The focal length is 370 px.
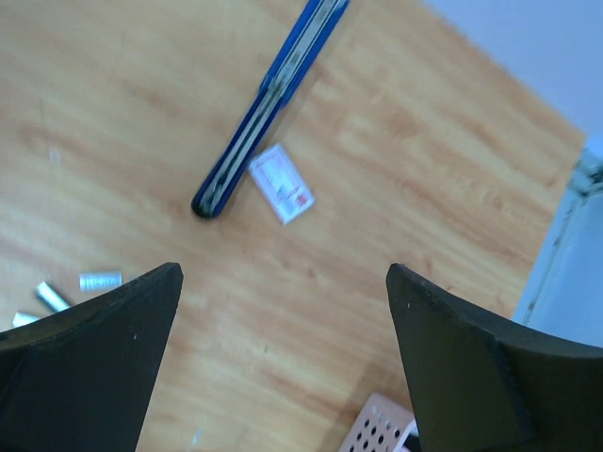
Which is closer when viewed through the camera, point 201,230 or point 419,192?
point 201,230

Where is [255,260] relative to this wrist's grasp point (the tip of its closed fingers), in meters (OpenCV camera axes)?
(-0.036, 0.017, 0.216)

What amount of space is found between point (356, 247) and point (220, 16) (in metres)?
0.270

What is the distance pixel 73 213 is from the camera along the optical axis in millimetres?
320

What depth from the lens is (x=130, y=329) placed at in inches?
4.12

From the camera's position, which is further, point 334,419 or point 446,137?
point 446,137

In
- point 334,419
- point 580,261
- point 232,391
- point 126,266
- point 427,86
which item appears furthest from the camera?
point 580,261

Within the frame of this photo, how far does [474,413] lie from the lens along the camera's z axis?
0.077 meters

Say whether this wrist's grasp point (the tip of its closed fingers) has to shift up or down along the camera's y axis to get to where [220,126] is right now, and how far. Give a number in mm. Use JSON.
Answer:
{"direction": "up", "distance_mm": 114}

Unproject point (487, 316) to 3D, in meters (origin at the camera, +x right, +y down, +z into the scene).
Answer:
(0.047, 0.023, 0.091)

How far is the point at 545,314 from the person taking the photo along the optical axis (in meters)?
0.497

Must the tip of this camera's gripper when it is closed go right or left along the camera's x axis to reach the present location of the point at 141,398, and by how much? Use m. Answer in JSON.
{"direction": "left", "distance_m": 0.042}

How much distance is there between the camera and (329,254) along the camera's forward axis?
38.7cm

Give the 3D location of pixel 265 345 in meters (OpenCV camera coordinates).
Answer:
(-0.034, 0.122, 0.367)

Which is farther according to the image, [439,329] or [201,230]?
[201,230]

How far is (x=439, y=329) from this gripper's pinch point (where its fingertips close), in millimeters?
69

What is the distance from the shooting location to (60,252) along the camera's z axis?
317mm

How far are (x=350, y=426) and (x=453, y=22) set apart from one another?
0.474 metres

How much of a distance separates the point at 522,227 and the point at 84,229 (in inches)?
19.39

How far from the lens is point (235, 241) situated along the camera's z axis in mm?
360

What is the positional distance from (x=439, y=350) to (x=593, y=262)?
1.761 ft

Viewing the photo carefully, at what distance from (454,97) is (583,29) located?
0.129 meters

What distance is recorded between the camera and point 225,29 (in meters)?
0.357

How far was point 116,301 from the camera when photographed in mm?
101

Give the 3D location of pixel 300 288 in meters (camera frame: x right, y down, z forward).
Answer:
(0.001, 0.067, 0.378)

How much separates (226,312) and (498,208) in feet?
1.137

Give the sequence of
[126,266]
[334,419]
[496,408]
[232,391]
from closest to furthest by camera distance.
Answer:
[496,408] → [126,266] → [232,391] → [334,419]
